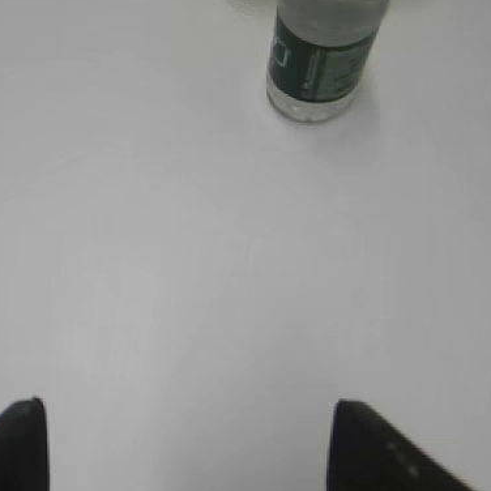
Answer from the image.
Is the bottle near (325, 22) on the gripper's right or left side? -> Right
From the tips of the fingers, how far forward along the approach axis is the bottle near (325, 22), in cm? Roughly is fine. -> 26 cm
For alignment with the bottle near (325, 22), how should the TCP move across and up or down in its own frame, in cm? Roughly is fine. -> 8 cm right; 7 cm up
